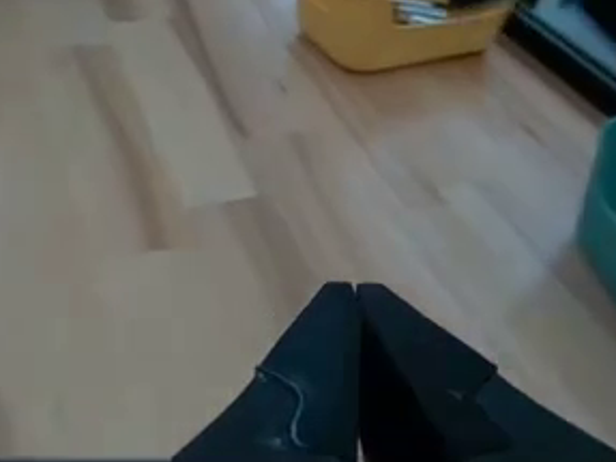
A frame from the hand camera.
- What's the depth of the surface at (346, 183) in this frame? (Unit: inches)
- Roughly 14.9 inches.
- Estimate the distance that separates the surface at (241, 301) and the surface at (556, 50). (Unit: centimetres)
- Close to 32.6 centimetres.
